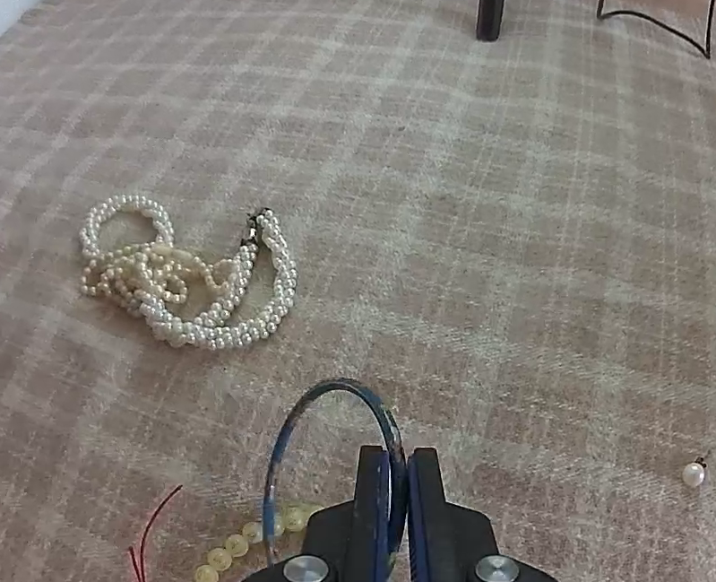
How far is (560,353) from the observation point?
0.650ft

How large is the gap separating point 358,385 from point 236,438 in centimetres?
5.0

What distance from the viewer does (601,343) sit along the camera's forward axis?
199mm

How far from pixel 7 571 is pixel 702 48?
0.51 metres

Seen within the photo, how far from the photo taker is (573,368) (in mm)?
194

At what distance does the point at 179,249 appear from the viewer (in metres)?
0.23

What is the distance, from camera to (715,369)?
186mm

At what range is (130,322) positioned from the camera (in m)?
0.23

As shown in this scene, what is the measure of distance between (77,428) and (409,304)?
0.472ft

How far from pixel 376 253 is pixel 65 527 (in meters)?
0.17

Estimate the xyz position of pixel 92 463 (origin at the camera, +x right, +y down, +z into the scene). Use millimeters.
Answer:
(-104, 65, 190)

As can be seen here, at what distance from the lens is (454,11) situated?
365mm

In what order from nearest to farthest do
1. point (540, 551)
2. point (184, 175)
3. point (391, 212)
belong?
point (540, 551) → point (391, 212) → point (184, 175)

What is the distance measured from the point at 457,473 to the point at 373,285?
84 millimetres

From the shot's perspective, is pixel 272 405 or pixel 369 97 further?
pixel 369 97

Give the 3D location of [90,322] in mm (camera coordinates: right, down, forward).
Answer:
(-120, 13, 228)

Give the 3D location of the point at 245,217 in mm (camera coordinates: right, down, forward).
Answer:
(-52, -34, 254)

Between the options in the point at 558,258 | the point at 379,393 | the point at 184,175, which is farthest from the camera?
the point at 184,175

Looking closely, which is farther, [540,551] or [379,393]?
[379,393]

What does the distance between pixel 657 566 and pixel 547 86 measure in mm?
263

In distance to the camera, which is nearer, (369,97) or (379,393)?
(379,393)

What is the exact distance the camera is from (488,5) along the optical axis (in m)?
0.34

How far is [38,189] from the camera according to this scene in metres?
0.29
